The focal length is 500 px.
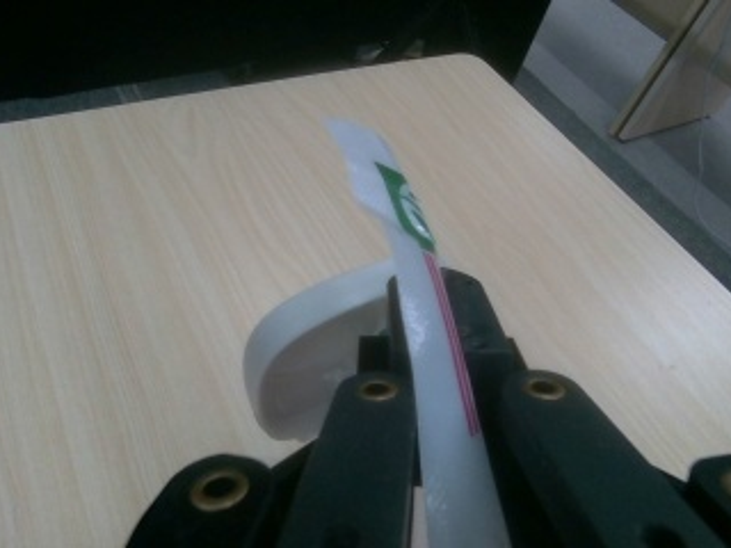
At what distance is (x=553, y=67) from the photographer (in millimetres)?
1923

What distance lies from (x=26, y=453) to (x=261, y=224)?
0.20m

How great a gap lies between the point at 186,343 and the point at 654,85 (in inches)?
66.67

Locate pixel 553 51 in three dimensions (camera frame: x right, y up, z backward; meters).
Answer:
(0.771, 0.910, -1.994)

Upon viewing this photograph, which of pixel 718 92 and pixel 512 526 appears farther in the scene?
pixel 718 92

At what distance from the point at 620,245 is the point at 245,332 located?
324 mm

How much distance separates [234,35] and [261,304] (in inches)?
21.80

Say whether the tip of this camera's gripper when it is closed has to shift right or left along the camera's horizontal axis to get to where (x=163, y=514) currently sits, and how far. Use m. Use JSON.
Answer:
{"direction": "left", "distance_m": 0.035}

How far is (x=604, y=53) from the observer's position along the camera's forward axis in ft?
6.67

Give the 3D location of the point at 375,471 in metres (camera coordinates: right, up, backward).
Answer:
(0.001, -0.023, -0.057)

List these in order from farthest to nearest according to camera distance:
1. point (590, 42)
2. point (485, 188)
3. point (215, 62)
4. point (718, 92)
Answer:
point (590, 42)
point (718, 92)
point (215, 62)
point (485, 188)

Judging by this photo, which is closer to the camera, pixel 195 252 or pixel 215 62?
pixel 195 252

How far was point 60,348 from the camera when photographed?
11.72 inches

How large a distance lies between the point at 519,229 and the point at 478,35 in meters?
0.98

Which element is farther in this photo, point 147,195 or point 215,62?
point 215,62

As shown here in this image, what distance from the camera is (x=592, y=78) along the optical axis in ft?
6.27

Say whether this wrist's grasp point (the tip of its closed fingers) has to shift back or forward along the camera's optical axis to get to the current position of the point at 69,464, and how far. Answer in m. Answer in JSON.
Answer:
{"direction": "forward", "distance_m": 0.149}

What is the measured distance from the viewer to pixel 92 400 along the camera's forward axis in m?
0.28

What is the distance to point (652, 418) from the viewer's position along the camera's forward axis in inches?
12.90

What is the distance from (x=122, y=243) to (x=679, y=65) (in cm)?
167.4

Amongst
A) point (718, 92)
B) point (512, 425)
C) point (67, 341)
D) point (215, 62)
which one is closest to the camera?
point (512, 425)

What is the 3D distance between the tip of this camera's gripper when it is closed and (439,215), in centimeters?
30.9

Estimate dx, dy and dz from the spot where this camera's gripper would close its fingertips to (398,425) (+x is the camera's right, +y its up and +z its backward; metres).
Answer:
(-0.008, -0.011, 0.047)

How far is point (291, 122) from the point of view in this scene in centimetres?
45.3

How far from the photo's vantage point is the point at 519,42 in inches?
48.02

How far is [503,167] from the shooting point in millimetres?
463

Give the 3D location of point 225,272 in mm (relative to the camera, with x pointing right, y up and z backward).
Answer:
(-97, 1, -346)
